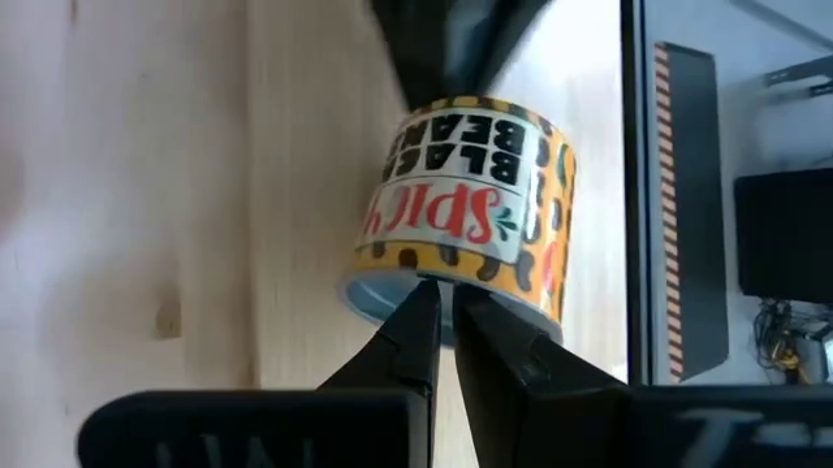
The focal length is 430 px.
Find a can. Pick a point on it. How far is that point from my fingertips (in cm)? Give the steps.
Where the fingertips would meet: pixel (454, 306), depth ≈ 10.9 cm
Can: pixel (466, 222), depth ≈ 10.4 cm
Forward = object depth - fingertip depth = 10.4 - 10.9 = -0.5 cm
Right of the fingertips ≈ 0.3 cm
Down from the fingertips ≈ -2.1 cm
Straight-line distance = sqrt(forward^2 + right^2 + down^2) = sqrt((-0.5)^2 + 0.3^2 + (-2.1)^2) = 2.2 cm
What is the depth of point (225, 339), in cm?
18.1
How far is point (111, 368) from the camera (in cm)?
16.1
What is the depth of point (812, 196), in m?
1.794
